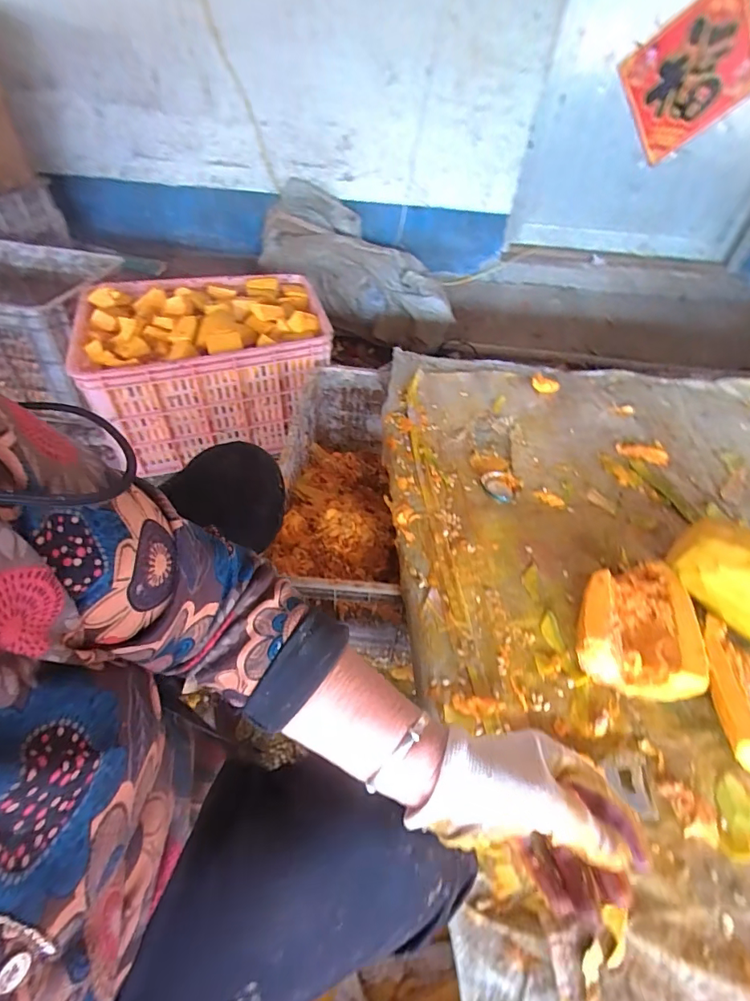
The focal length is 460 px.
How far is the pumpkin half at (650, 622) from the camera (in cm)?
57.0
